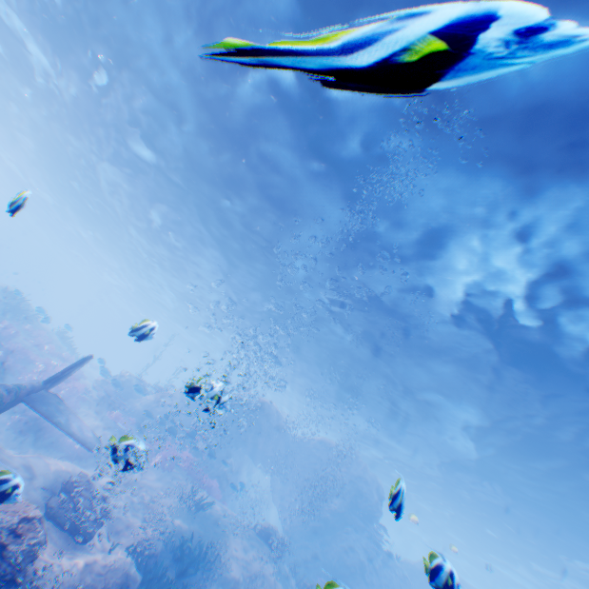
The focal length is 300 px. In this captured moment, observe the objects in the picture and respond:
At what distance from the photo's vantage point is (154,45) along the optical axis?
11.4 metres

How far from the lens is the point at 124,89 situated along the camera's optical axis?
1434cm

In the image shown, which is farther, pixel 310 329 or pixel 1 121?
pixel 1 121

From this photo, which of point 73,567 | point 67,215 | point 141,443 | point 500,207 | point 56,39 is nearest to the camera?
point 141,443

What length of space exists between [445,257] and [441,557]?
872 cm

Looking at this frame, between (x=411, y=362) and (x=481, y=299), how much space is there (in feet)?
20.4

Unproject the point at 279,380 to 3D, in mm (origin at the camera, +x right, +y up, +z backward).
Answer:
(-1680, -9326, -33273)

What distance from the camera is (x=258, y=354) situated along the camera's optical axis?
3128 cm

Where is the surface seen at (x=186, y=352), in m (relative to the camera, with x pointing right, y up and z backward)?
(-21.12, -11.27, -59.01)

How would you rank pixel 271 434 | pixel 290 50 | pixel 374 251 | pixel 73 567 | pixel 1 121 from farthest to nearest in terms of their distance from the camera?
pixel 1 121 > pixel 271 434 > pixel 374 251 > pixel 73 567 > pixel 290 50

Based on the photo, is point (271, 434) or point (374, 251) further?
point (271, 434)

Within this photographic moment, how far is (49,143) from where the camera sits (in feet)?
82.0

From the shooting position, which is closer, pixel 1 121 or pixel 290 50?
pixel 290 50

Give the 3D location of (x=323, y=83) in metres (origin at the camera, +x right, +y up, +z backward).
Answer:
(0.05, 0.34, -0.48)

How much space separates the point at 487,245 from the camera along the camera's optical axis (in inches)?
366

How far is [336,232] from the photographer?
499 inches

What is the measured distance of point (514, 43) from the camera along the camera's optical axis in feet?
1.48

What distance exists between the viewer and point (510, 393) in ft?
43.4

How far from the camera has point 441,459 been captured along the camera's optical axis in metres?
22.2

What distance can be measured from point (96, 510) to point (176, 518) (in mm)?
6188

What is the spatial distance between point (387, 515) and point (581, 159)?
59.6 meters

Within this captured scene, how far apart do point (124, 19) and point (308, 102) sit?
8.50 m

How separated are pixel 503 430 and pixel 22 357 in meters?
27.0
